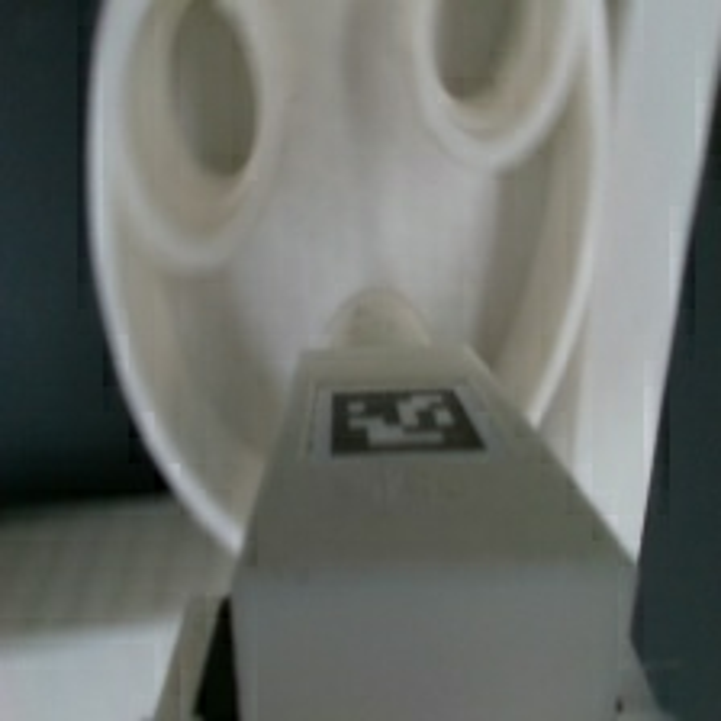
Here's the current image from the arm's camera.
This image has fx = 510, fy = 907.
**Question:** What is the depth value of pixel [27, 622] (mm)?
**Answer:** 135

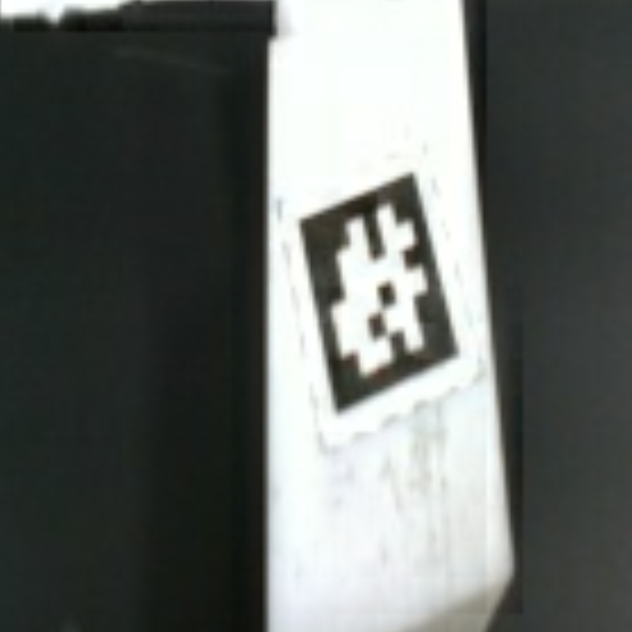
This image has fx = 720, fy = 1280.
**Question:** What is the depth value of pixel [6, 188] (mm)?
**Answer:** 154

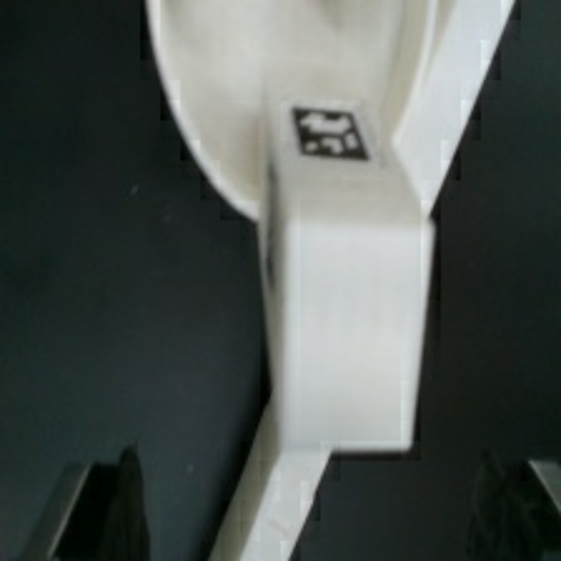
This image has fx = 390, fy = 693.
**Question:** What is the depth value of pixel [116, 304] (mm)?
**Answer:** 180

